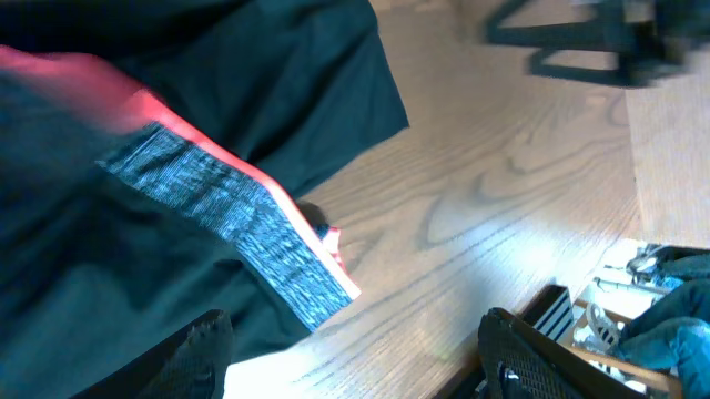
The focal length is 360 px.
**What is the depth gap between the gripper fingertips and the black fabric @ (267, 68), along the approach direction only? Roughly is fine.**
175 millimeters.

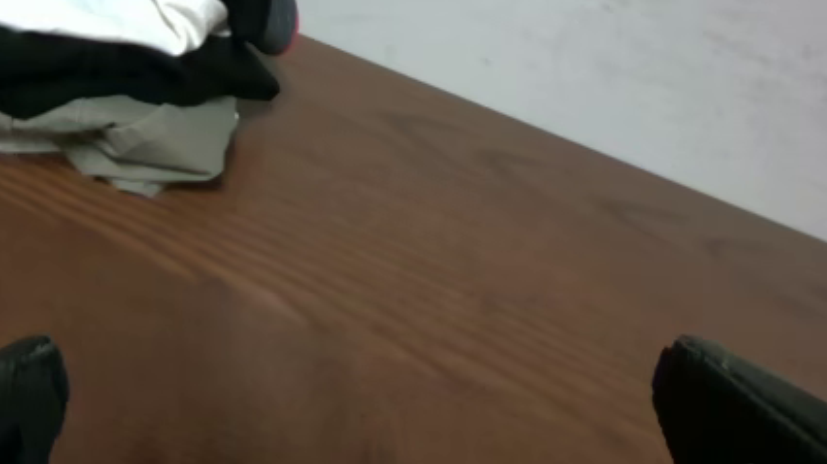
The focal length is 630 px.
**What is the depth gap between the gripper fingertips and the black fabric @ (26, 68), along the approach direction only? Roughly is fine.**
220 millimeters.

